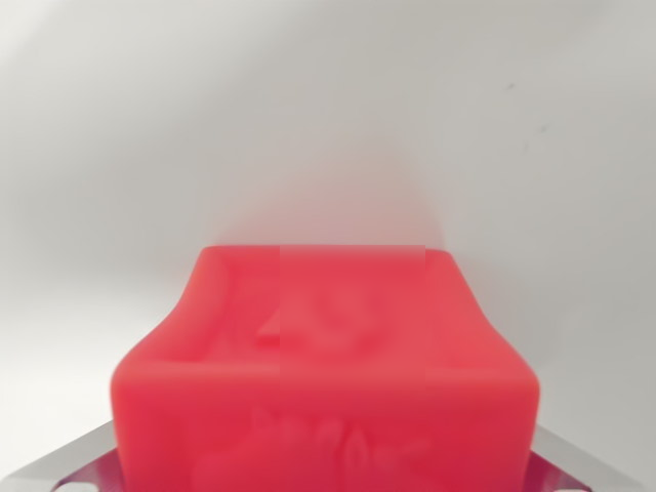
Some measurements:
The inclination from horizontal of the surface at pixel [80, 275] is 0°.
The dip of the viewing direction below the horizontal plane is 73°.
